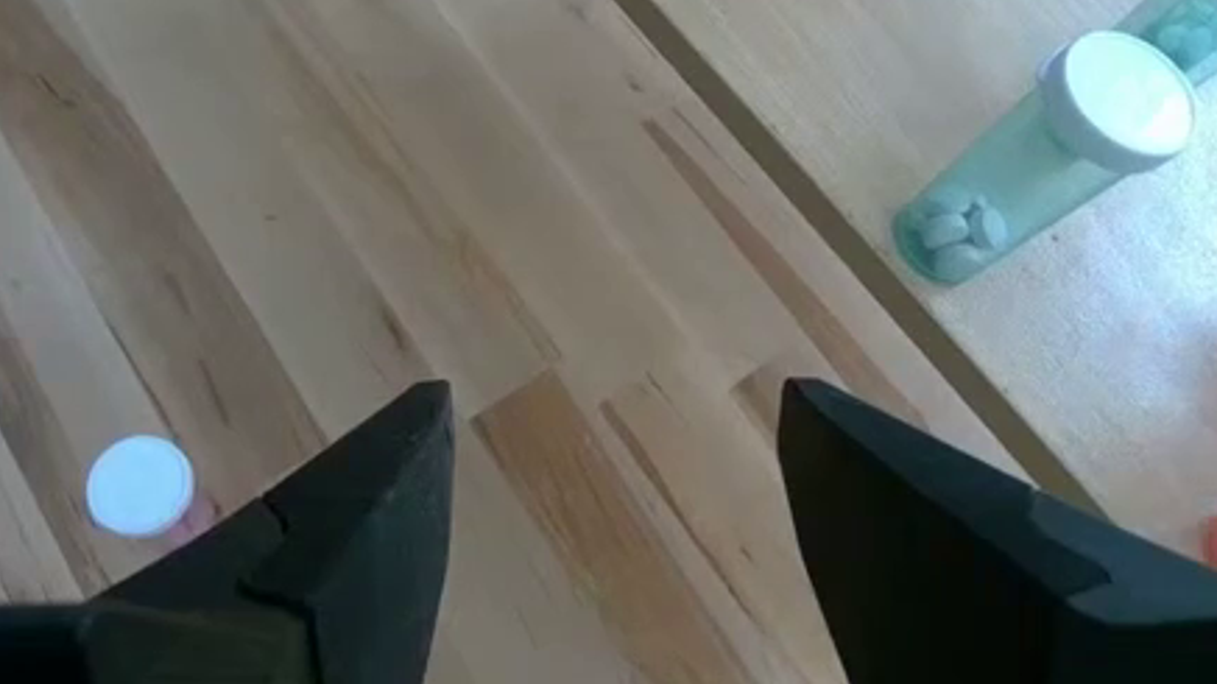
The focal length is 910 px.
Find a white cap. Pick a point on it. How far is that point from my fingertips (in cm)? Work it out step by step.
Where the fingertips would meet: pixel (634, 415), depth ≈ 10.9 cm
White cap: pixel (1115, 82), depth ≈ 15.6 cm
Ahead = object depth − fingertip depth = 15.6 − 10.9 = 4.7 cm
Right of the fingertips ≈ 8.8 cm
Down from the fingertips ≈ -5.0 cm
Total distance = √(ahead² + right² + down²) = √(4.7² + 8.8² + (-5.0)²) = 11.2 cm
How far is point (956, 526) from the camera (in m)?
0.069
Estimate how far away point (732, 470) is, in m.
0.337
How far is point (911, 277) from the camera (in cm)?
20.6
